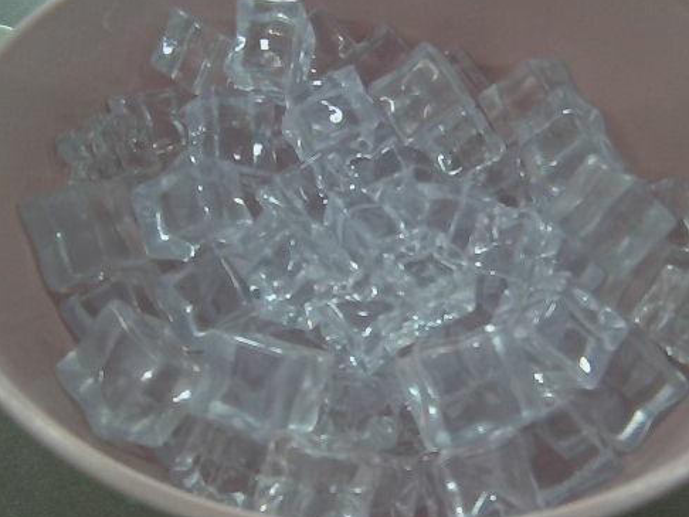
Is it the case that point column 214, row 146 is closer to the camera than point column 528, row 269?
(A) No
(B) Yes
A
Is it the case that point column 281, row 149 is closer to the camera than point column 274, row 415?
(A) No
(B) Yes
A
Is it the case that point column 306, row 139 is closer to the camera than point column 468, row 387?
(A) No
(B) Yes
A
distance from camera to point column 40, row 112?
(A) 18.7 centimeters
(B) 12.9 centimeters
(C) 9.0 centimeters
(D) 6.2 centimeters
A
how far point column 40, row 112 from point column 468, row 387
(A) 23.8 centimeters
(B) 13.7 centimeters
B
